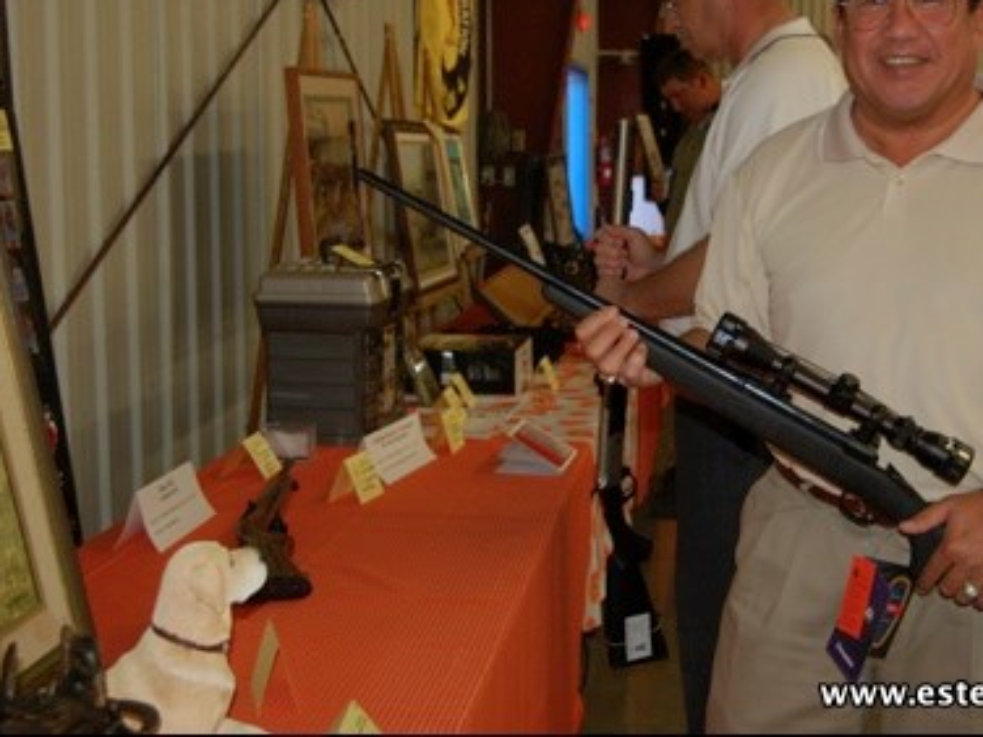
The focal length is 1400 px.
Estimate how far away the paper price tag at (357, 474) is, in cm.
188.8
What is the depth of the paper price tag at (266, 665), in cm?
113.1
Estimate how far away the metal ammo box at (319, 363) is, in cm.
217.0
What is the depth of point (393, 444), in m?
2.02
